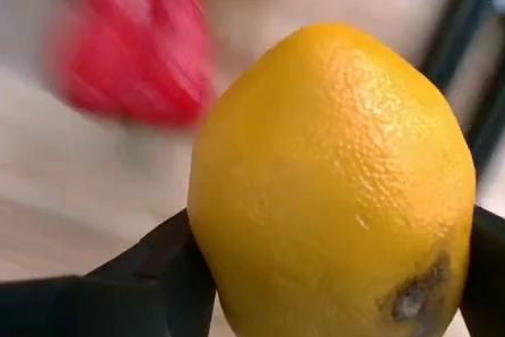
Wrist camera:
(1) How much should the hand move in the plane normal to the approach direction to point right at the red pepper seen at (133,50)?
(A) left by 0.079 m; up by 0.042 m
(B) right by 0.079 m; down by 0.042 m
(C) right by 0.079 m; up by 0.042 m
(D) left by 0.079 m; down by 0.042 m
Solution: (A)
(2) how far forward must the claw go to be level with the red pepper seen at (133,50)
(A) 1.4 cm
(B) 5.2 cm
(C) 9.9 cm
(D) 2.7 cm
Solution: (B)
